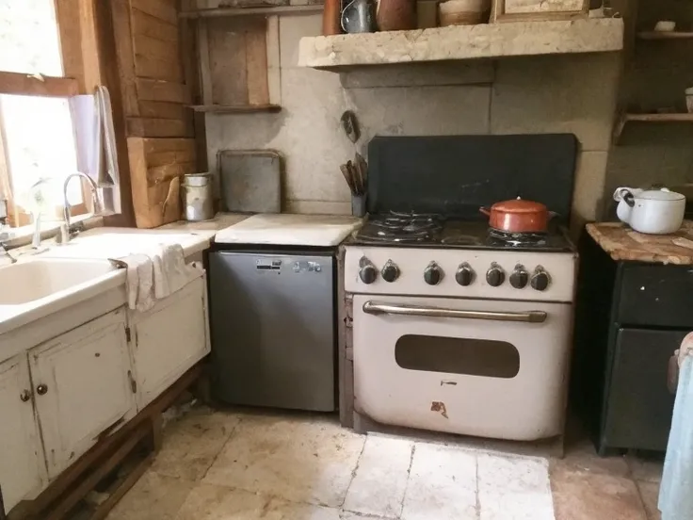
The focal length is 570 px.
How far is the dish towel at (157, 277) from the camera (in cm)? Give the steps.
Opposite edges: (127, 300), (204, 268)
True size ~ 28.2 cm
Size in the image = sqrt((204 - 127)**2 + (300 - 268)**2) = 83 px
Distance = focal length * true size / size in the image = 570 * 28.2 / 83 = 193.7 cm
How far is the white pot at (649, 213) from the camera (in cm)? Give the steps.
Opposite edges: (616, 209), (684, 211)
True size ~ 24.7 cm
Size in the image = sqrt((684 - 616)**2 + (211 - 209)**2) = 68 px
Distance = focal length * true size / size in the image = 570 * 24.7 / 68 = 207.0 cm
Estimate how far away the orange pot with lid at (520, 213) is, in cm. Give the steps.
Opposite edges: (483, 214), (550, 212)
True size ~ 24.5 cm
Size in the image = sqrt((550 - 483)**2 + (214 - 212)**2) = 67 px
Distance = focal length * true size / size in the image = 570 * 24.5 / 67 = 208.4 cm
